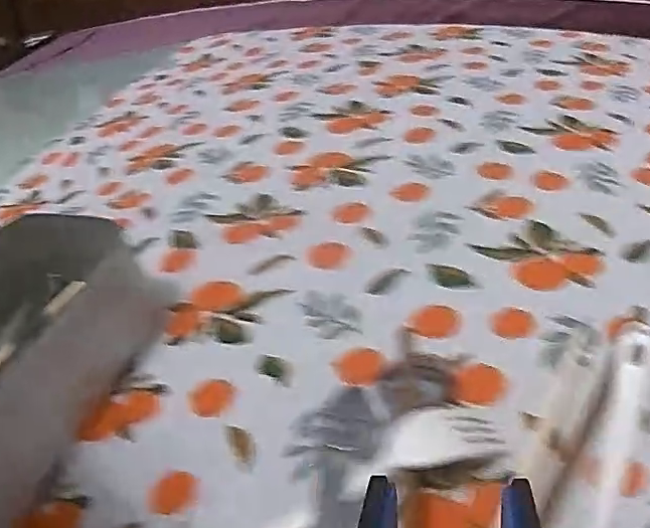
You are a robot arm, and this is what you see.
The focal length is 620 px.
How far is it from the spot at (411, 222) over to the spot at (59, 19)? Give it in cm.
187.4
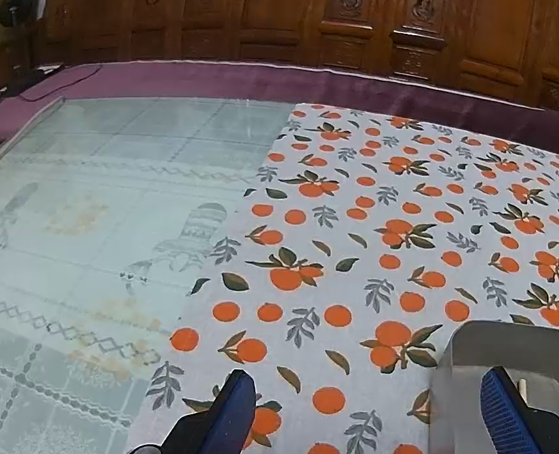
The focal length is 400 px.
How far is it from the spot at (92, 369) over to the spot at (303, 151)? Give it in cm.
36.2
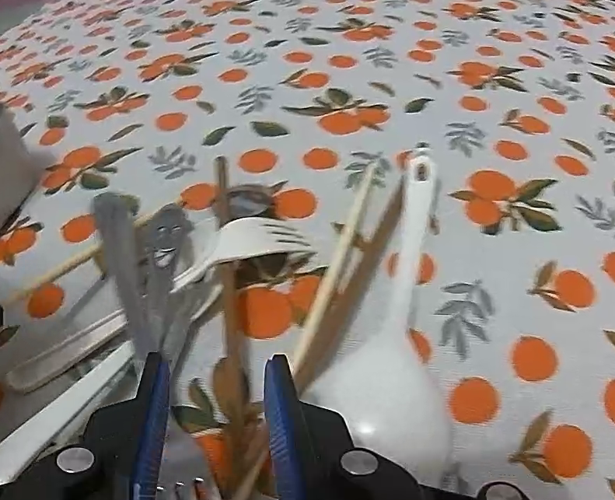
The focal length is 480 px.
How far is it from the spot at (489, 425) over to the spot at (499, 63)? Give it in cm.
28.6
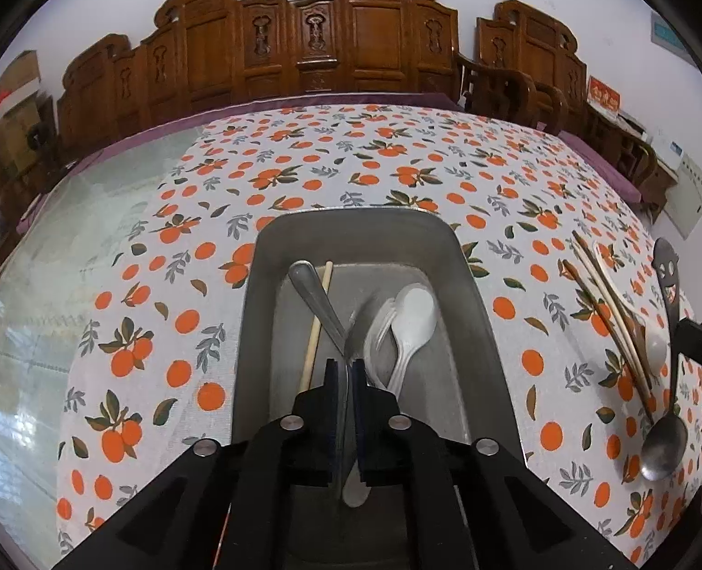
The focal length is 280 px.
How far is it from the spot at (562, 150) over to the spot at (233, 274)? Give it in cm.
70.6
